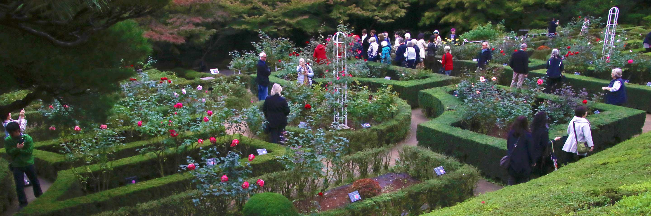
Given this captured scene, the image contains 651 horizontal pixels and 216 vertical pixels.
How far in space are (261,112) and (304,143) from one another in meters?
1.61

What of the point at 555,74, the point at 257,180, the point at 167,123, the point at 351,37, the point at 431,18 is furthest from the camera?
the point at 431,18

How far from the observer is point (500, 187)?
641cm

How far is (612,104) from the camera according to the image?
8.65 meters

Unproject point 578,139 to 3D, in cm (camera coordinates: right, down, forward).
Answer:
(337, 42, 622)

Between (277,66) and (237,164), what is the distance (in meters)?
10.1

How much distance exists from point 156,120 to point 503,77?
966 cm

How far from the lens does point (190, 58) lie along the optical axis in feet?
70.9

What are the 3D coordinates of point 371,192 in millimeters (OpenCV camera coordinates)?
(540, 986, 5453)

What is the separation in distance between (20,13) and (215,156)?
2468 mm

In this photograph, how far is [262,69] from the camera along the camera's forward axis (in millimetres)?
10164

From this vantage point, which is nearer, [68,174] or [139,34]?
[139,34]

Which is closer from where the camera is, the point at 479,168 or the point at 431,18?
the point at 479,168

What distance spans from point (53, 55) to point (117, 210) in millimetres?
1904

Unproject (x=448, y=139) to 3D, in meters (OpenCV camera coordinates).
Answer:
(1.88, 0.49, 7.11)

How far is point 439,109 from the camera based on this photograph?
9398mm

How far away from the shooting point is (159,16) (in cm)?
468

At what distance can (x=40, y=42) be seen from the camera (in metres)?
3.76

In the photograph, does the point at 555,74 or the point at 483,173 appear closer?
the point at 483,173

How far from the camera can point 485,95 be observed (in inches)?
330

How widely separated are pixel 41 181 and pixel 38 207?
2058mm

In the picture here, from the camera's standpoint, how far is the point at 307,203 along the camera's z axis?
5.45 m

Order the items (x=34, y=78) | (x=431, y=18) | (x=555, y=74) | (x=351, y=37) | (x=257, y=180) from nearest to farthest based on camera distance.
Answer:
1. (x=34, y=78)
2. (x=257, y=180)
3. (x=555, y=74)
4. (x=351, y=37)
5. (x=431, y=18)
